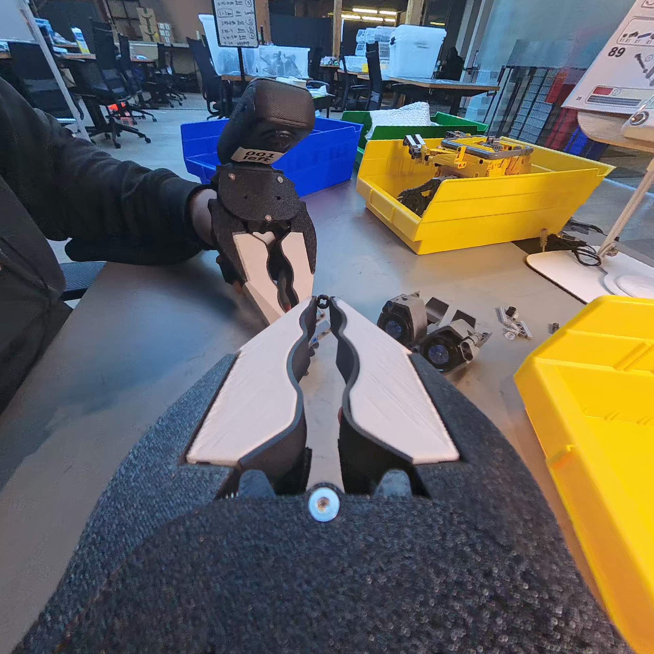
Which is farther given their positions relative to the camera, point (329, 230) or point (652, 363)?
point (329, 230)

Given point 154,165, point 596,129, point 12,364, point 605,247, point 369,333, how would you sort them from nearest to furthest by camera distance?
point 369,333, point 12,364, point 596,129, point 605,247, point 154,165

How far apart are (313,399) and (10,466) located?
7.85 inches

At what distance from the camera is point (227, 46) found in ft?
5.645

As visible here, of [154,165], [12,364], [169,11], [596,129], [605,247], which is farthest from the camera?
[169,11]

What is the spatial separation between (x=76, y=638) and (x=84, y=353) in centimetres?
27.5

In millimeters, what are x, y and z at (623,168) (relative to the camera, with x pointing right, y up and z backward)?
(3711, 1980, -3434)

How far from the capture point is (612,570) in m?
0.120

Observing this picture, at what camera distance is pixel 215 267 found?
0.353 m

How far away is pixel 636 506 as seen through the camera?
169mm

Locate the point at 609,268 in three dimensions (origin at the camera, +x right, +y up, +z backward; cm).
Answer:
(37.8, 7.9, -36.7)

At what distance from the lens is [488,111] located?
4632 millimetres

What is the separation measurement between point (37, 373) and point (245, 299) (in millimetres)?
182

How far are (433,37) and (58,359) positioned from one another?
4.647 metres

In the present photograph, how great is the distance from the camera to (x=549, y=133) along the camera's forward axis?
12.757 ft

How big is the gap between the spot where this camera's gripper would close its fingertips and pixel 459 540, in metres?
0.119

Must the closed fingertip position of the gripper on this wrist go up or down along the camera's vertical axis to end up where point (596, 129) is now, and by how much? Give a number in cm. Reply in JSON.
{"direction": "up", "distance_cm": 20.2}

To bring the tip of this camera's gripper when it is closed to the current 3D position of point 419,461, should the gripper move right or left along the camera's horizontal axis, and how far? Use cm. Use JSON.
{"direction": "right", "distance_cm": 2.1}

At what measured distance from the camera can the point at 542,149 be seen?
45.5 cm

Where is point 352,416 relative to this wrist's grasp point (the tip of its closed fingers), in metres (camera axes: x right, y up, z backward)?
(0.007, -0.038, 0.079)

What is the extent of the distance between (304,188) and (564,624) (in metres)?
0.589

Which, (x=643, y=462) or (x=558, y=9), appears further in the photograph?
(x=558, y=9)

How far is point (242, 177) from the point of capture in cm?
23.4

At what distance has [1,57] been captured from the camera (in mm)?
2126

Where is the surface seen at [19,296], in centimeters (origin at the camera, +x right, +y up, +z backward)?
(-24.8, 2.5, -22.1)

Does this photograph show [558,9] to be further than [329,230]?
Yes

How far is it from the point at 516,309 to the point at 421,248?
14.0cm
